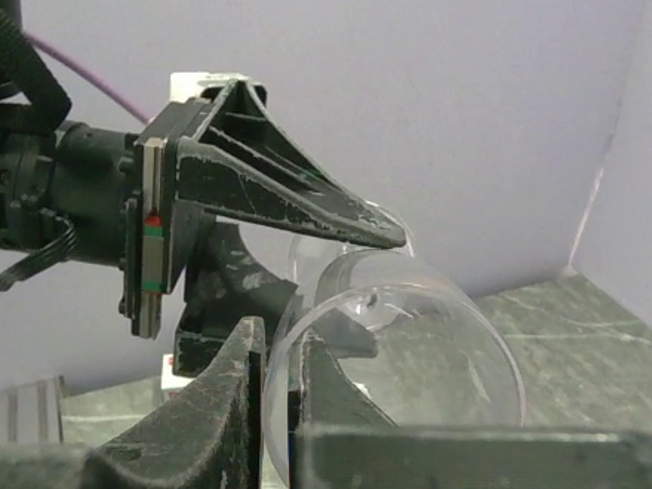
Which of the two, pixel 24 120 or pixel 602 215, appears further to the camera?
pixel 602 215

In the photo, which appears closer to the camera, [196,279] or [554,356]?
[196,279]

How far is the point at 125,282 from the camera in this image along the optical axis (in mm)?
237

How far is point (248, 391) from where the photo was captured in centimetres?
10.0

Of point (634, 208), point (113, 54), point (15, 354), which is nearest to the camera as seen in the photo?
point (113, 54)

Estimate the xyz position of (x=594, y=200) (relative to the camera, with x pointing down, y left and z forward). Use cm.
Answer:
(-5.9, -36.7, 88.7)

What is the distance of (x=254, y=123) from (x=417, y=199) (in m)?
0.521

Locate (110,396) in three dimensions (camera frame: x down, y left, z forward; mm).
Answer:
(166, 235, 689)

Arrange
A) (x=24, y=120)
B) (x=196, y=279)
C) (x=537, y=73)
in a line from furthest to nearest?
(x=537, y=73), (x=196, y=279), (x=24, y=120)

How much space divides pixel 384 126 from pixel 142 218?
50.8 centimetres

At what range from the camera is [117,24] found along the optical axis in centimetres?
54.8

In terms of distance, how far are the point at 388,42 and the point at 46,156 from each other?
0.480m

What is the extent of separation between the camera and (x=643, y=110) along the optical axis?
0.789m

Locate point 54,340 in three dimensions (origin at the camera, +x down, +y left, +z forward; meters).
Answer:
(0.103, 0.293, 0.680)

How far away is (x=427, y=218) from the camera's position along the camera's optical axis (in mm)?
793

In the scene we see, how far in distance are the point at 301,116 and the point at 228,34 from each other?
11.2 cm

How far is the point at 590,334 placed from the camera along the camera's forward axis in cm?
80.3

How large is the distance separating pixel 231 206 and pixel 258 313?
0.195 feet

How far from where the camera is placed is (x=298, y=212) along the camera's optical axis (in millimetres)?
217

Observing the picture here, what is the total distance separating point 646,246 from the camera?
0.815 meters

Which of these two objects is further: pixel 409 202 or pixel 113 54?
pixel 409 202

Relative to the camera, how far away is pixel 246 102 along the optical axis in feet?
0.933

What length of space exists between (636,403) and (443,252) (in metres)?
0.281
